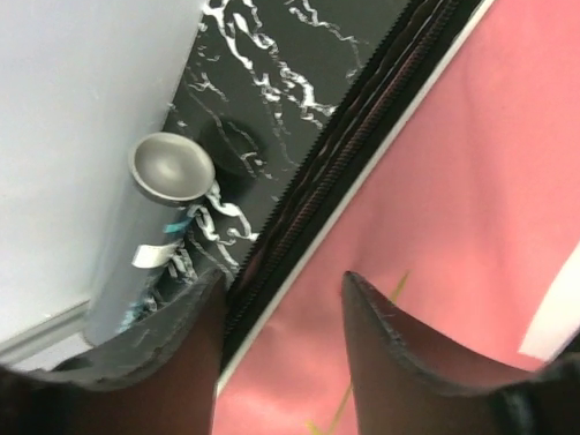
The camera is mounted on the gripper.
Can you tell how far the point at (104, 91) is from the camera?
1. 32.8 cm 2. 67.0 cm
1.
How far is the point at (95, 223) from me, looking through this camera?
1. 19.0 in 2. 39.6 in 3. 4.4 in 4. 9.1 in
1.
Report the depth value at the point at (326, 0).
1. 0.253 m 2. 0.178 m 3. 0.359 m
1.
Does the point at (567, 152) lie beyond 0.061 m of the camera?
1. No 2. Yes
2.
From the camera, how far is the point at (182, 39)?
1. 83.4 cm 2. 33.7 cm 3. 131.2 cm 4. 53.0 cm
2.
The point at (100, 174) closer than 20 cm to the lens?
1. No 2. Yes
1.
